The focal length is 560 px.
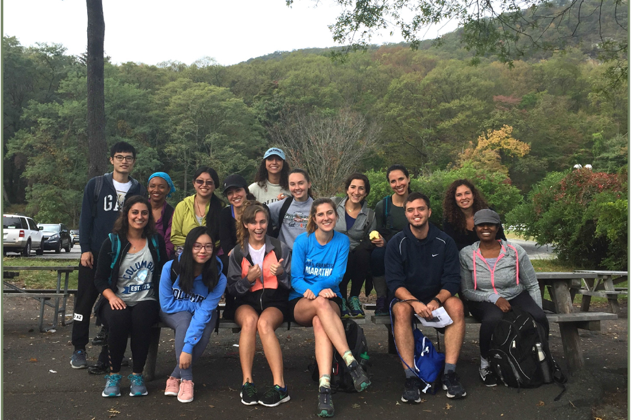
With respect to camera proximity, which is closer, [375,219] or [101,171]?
[375,219]

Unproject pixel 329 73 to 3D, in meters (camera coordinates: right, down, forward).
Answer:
(1.53, -14.75, 60.25)

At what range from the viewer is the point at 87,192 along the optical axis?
502 centimetres

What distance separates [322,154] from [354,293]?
25.0m

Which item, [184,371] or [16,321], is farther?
[16,321]

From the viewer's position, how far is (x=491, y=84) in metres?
54.2

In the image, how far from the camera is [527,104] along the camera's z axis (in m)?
54.2

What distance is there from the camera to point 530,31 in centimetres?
854

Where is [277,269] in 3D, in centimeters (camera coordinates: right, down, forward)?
(-30, 47, 443)

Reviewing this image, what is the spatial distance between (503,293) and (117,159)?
3597 mm

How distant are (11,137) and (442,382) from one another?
52.7 m

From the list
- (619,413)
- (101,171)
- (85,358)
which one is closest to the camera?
(619,413)

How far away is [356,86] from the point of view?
60000mm

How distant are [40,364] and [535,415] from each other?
4199 mm

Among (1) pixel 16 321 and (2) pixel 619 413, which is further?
(1) pixel 16 321

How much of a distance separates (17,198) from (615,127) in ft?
175

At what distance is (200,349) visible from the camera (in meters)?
4.27

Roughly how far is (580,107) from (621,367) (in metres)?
56.1

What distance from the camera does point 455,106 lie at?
172ft

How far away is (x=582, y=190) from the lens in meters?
13.5

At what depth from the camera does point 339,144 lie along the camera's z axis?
1232 inches

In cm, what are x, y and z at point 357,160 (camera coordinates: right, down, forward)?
(272, -322, 3622)

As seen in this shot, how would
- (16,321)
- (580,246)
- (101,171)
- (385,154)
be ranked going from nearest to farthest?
(16,321) < (101,171) < (580,246) < (385,154)
